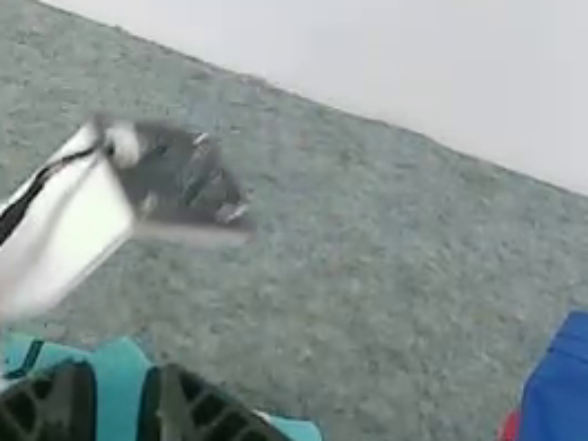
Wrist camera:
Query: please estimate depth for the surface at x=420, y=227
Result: 0.543 m.
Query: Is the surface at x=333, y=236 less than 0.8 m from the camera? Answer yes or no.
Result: Yes.
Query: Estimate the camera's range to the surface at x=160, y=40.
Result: 0.613 m.
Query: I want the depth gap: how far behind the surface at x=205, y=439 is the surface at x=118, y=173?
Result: 0.127 m.
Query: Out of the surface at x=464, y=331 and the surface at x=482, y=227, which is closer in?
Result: The surface at x=464, y=331.
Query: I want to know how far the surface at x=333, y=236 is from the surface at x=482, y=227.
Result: 0.094 m.
